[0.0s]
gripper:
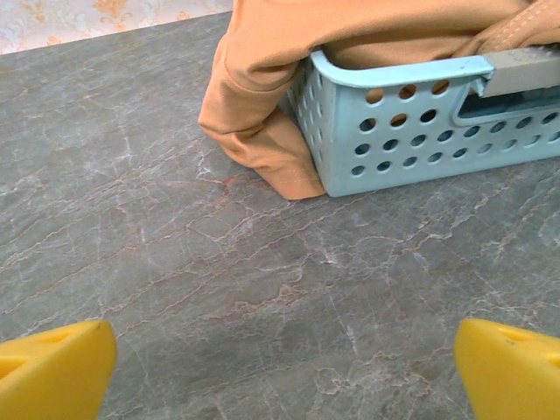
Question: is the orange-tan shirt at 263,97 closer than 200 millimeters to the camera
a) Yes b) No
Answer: a

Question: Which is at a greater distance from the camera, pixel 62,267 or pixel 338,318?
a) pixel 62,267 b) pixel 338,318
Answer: a

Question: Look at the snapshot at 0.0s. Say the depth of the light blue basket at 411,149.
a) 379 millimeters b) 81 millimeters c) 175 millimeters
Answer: c

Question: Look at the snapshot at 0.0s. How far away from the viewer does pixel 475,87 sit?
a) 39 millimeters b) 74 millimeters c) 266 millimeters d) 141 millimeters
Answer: d

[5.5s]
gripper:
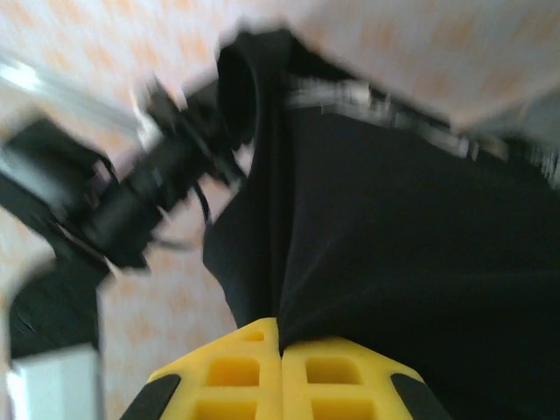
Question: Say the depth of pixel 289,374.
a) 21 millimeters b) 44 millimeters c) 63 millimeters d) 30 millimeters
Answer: c

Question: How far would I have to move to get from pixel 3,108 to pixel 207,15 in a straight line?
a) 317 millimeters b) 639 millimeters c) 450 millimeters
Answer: c

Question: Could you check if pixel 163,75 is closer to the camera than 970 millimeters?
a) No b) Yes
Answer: b

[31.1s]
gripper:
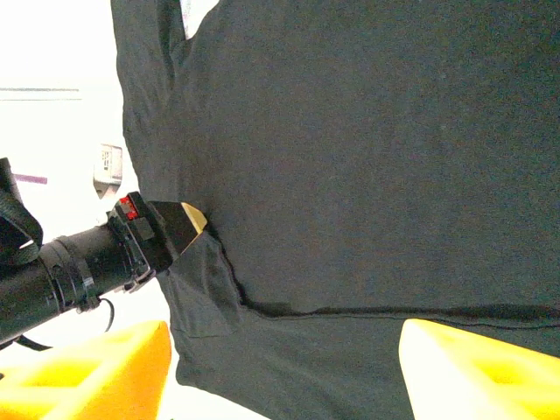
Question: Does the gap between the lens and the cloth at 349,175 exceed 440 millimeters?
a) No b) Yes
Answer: a

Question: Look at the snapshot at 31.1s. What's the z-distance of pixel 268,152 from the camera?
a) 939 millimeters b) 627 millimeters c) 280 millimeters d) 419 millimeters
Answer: c

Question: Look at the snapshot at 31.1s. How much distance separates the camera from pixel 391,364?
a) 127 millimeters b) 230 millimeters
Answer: b

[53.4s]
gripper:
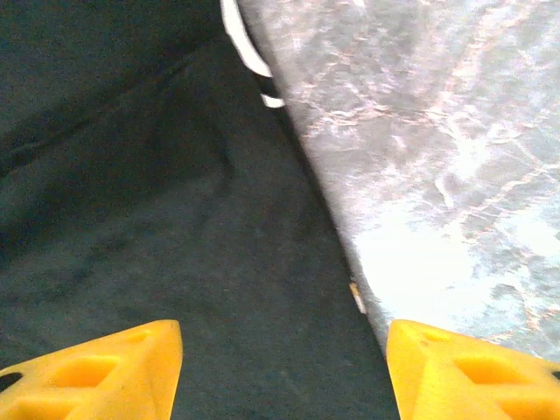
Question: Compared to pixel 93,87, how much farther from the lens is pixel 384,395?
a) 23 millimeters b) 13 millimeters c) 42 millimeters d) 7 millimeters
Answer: c

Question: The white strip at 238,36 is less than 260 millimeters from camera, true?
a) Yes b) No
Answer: a

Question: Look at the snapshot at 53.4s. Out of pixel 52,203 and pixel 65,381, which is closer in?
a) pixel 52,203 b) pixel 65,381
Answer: b

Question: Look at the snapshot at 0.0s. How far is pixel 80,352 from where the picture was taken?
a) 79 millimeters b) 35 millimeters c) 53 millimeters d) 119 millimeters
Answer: a

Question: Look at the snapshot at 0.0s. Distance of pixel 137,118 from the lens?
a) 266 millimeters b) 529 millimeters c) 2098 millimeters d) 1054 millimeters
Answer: a

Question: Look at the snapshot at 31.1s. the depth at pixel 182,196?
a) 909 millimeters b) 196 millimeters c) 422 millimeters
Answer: c

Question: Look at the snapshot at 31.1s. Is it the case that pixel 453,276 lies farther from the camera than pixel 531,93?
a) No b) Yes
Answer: b

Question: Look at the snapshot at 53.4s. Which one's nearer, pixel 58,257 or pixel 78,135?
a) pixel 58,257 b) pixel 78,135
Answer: b

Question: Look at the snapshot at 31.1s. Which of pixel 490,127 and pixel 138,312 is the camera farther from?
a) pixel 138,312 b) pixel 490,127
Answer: a

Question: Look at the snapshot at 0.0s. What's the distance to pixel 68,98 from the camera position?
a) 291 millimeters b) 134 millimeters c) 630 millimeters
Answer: a

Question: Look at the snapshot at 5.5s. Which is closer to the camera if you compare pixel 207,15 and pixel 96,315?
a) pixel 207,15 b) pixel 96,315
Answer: b

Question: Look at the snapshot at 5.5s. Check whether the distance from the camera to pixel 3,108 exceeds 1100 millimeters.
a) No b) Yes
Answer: a

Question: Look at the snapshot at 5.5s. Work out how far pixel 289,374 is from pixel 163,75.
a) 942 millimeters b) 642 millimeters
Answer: b

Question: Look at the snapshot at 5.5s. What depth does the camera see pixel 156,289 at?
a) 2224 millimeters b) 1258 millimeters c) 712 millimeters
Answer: c

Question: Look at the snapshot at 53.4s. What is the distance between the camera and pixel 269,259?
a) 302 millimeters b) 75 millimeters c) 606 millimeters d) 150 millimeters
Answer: d

